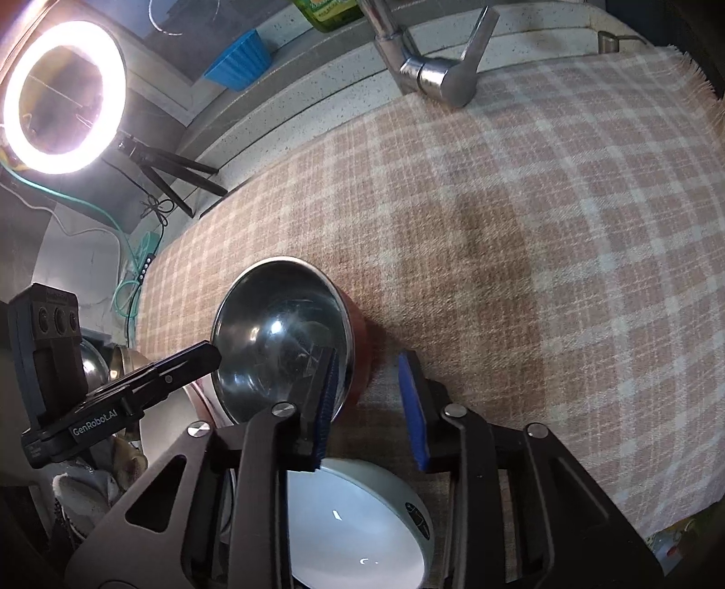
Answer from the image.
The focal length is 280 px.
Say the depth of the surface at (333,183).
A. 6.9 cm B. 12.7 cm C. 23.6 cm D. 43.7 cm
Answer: C. 23.6 cm
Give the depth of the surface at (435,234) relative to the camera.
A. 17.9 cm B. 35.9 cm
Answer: A. 17.9 cm
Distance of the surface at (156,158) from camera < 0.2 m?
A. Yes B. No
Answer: B. No
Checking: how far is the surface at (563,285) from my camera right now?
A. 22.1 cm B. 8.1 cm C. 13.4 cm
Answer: C. 13.4 cm
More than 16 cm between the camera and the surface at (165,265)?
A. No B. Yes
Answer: B. Yes
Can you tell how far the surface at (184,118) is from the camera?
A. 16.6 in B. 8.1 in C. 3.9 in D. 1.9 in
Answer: A. 16.6 in
